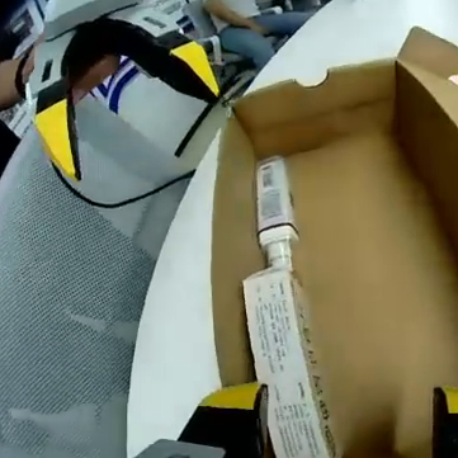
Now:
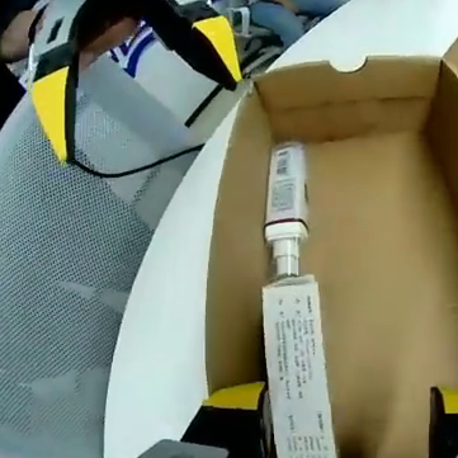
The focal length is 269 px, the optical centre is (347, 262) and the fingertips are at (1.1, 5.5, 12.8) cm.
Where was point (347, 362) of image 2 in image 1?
[344, 349]
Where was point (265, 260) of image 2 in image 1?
[262, 264]
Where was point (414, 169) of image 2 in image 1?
[387, 166]
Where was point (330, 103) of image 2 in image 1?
[302, 117]
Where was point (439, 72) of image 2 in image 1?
[395, 73]
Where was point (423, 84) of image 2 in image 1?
[382, 86]
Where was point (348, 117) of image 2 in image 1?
[320, 127]
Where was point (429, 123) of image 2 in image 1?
[395, 122]
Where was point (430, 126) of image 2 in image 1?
[397, 124]
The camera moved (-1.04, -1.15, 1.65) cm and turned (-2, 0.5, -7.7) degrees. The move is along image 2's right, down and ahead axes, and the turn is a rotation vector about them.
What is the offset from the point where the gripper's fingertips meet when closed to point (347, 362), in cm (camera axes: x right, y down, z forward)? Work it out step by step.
Match in image 1: (344, 349)
Lens distortion: small
With the camera's turn undone = (344, 349) rotated by (2, -0.5, 7.7) degrees = (331, 337)
Shift in y = 337 - 362 = -25 px
Pixels from centre = 337 - 262 = 75 px
Depth = (focal length * move down - pixels from centre * move ahead) / shift = (269 * (-1.15) - 75 * 1.65) / (-25) = (-309.35 - 123.75) / (-25) = -433.1 / (-25) = 17.3 cm
Right of the camera ~ 0.0 cm
Down from the camera ~ 6.7 cm
From the fingertips = (right, down, depth) - fingertips = (0.0, 6.7, 17.3) - (1.1, 5.5, 12.8) = (-1.1, 1.2, 4.5) cm
Would the fingertips close on that exact spot? no
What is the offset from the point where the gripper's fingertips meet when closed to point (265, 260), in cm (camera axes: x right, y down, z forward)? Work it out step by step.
Match in image 1: (262, 264)
Lens distortion: small
With the camera's turn undone = (262, 264) rotated by (2, -0.5, 7.7) degrees = (260, 243)
Shift in y = 243 - 260 = -17 px
Pixels from centre = 243 - 262 = -19 px
Depth = (focal length * move down - pixels from centre * move ahead) / shift = (269 * (-1.15) - (-19) * 1.65) / (-17) = (-309.35 - (-31.35)) / (-17) = -278 / (-17) = 16.4 cm
Right of the camera = (x - centre x) * depth / focal length = (265 - 347) * 16.4 / 269 = -5.0 cm
Down from the camera = (y - centre y) * depth / focal length = (260 - 262) * 16.4 / 269 = -0.1 cm
From the fingertips = (right, down, depth) - fingertips = (-5.0, -0.1, 16.4) - (1.1, 5.5, 12.8) = (-6.1, -5.6, 3.6) cm
Would the fingertips close on that exact spot? no
